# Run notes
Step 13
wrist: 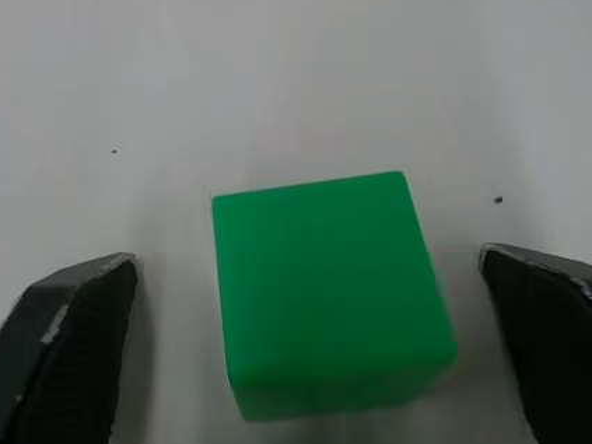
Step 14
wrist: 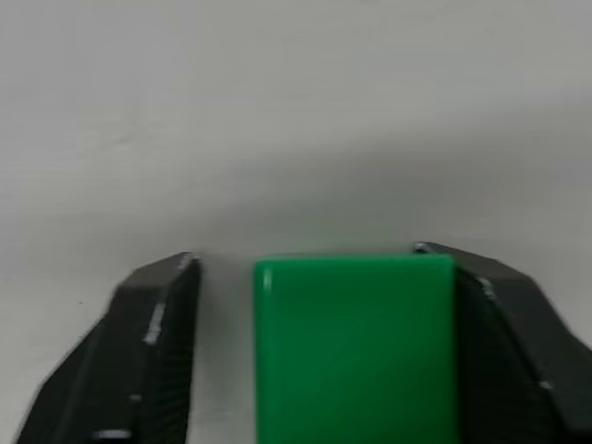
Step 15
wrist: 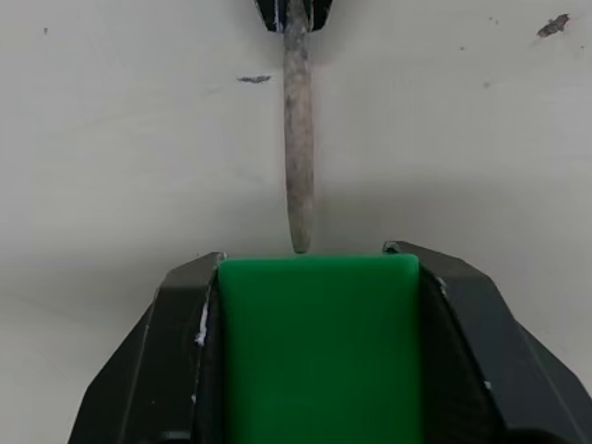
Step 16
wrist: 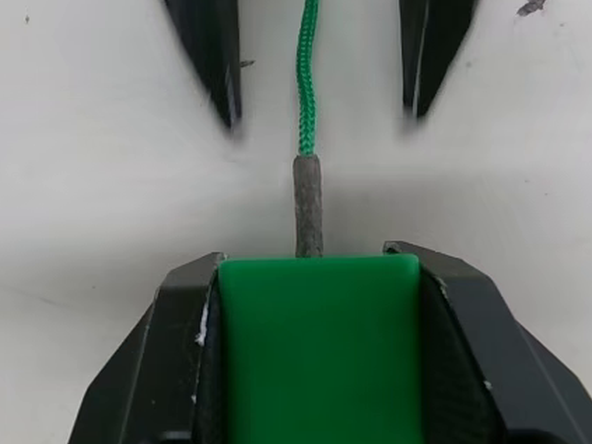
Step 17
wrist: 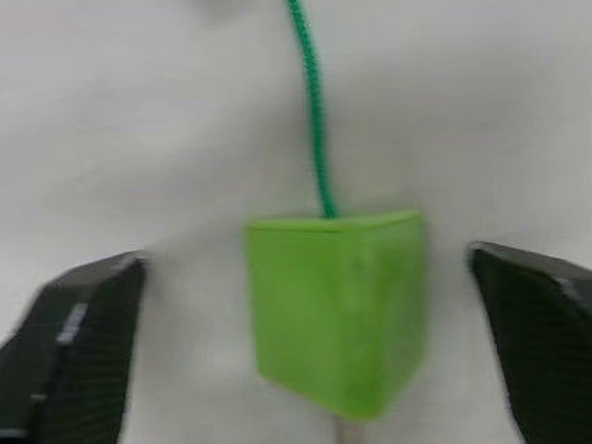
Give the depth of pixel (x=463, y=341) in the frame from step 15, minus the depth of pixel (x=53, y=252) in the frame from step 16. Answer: -3.2 centimeters.
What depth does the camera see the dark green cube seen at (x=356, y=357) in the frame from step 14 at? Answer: 8.1 centimeters.
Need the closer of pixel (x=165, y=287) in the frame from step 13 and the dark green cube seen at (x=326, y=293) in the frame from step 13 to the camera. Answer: The dark green cube seen at (x=326, y=293) in the frame from step 13.
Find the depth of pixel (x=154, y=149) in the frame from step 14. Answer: 9.6 centimeters.
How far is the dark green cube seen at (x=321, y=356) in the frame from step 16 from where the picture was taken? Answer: 7.7 centimeters.
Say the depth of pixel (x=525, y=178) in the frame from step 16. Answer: 10.7 centimeters.
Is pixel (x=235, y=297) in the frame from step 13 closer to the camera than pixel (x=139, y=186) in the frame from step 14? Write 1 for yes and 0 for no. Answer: 1
